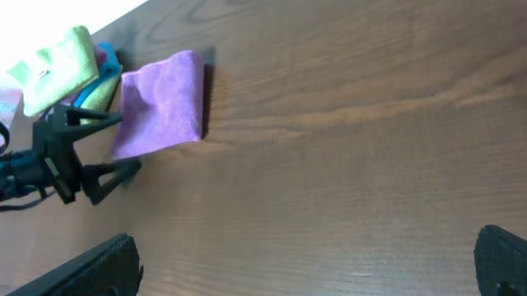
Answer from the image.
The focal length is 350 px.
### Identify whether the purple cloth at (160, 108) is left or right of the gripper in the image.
Looks like left.

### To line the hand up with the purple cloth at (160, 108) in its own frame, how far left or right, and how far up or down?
Go 19.1 centimeters to the left and 9.8 centimeters down.

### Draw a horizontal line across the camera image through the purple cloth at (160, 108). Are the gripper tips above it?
No.

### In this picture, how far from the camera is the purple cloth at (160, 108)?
Looks like 47.2 centimeters.

